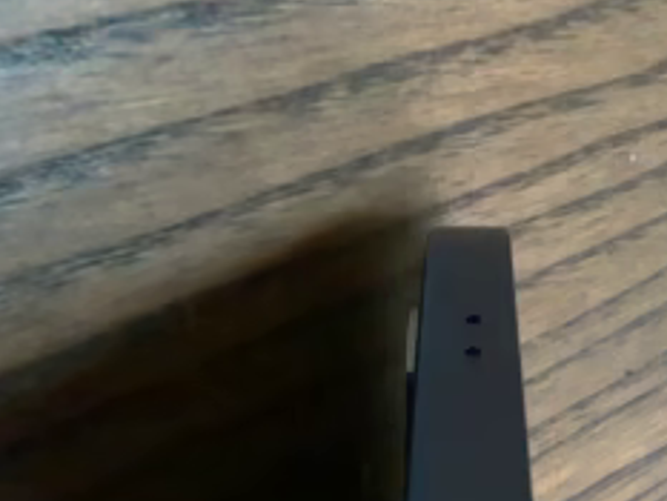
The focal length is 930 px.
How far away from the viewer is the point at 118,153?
75 millimetres

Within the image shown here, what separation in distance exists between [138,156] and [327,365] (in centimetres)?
3.1

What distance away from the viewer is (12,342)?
7.6 cm

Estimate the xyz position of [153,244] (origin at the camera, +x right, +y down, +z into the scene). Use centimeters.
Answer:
(-1.4, -0.1, 7.9)

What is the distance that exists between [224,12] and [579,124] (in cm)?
4.8

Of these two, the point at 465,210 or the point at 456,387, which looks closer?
the point at 456,387

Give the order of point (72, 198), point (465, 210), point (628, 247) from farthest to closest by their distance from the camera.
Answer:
1. point (628, 247)
2. point (465, 210)
3. point (72, 198)

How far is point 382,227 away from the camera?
9.3 centimetres

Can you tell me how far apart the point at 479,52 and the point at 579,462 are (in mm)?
67

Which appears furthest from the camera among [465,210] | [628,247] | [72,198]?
[628,247]

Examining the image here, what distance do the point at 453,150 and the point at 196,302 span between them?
0.031 m

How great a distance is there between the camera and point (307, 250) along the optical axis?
89 millimetres

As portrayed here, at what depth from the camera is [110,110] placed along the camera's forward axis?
0.073 meters

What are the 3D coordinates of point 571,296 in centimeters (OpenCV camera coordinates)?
(3.0, 0.6, 11.6)

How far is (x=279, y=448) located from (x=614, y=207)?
0.052 m

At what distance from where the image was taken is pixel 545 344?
116 mm

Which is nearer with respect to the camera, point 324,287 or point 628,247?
point 324,287

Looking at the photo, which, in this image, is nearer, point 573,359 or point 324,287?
point 324,287

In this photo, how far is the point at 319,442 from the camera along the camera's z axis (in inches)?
3.88

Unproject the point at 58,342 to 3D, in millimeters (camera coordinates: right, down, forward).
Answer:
(-21, 7, 78)

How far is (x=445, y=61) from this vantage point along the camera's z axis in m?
0.091

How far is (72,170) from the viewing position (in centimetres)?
7.3
